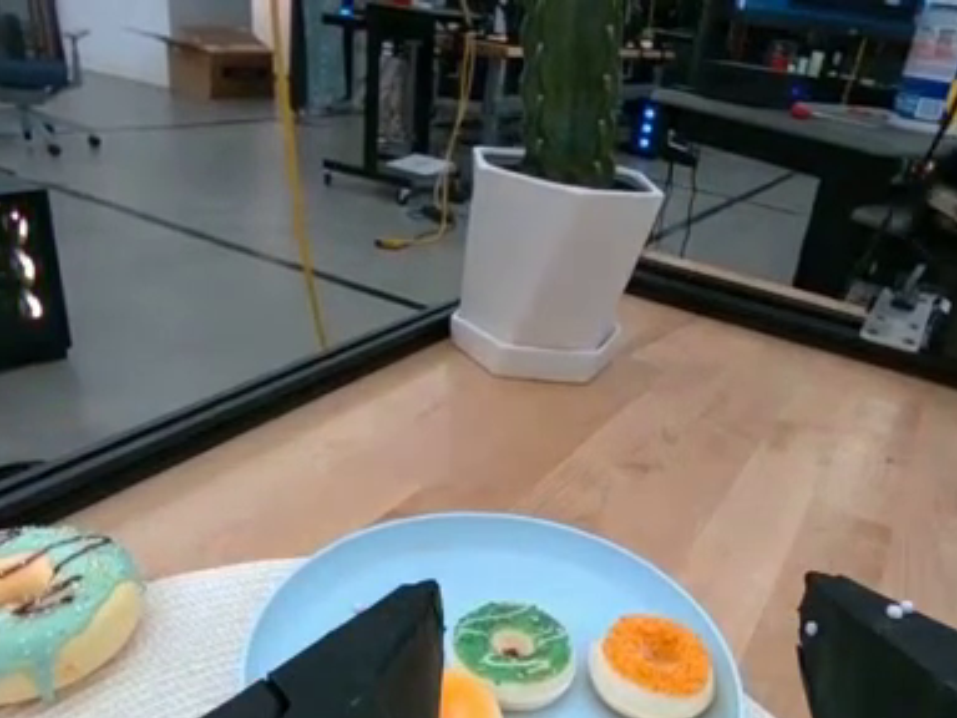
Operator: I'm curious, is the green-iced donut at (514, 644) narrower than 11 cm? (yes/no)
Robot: yes
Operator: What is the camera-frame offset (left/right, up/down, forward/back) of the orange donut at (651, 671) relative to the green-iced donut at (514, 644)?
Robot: right 5.3 cm, down 0.8 cm and back 1.0 cm
